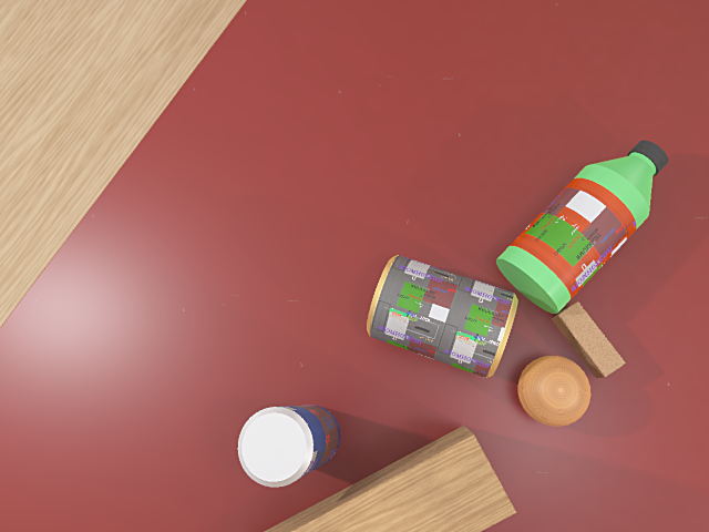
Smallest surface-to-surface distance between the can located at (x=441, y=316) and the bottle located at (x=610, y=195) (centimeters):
1.3
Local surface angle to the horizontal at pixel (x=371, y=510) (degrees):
0
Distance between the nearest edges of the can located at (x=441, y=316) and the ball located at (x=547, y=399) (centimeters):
2.2
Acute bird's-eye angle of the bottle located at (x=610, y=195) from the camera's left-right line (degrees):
45
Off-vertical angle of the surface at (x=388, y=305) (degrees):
73
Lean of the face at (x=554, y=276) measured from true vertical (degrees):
70
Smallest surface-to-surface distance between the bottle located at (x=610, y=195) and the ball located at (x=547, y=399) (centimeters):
3.5
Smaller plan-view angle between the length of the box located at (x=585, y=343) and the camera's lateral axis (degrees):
57
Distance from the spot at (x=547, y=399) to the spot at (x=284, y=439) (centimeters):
20.7
